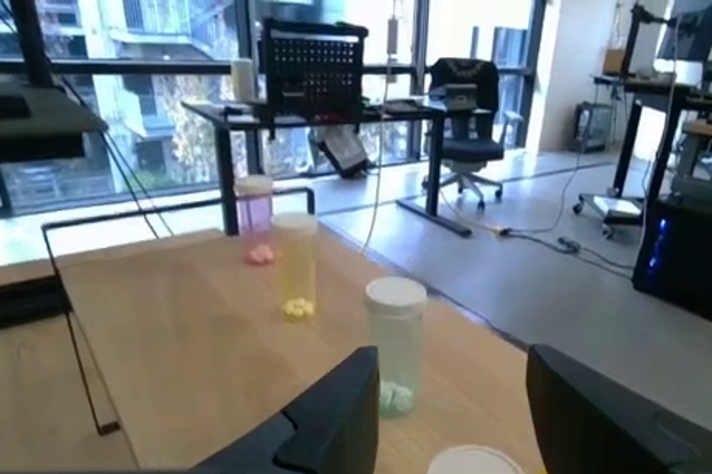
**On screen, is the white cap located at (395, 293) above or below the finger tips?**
In the picture, the white cap located at (395, 293) is above the finger tips.

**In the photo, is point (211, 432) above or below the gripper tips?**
In the photo, point (211, 432) is below the gripper tips.

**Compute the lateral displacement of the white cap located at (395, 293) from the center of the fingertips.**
Lining my fingers up with the white cap located at (395, 293) takes a sideways move of 18 millimeters to the left.

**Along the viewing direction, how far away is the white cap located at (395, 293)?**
The white cap located at (395, 293) sits 212 millimeters from the camera.

